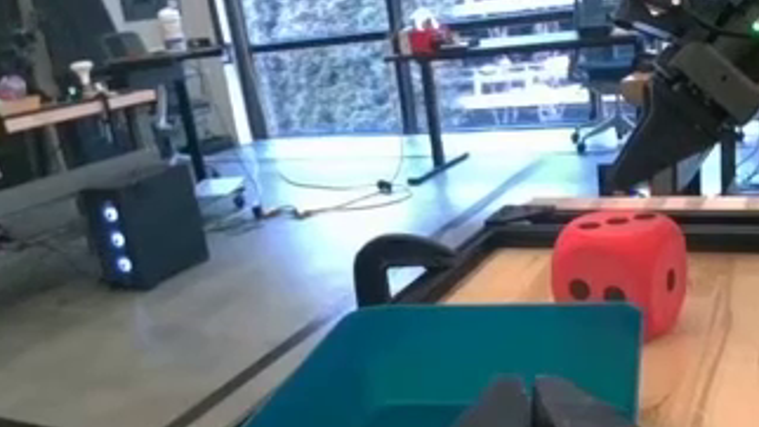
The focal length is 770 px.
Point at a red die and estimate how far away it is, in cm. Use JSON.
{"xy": [618, 251], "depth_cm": 53.7}
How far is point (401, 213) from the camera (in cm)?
405.4
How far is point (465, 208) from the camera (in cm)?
393.9
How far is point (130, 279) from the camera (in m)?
3.53
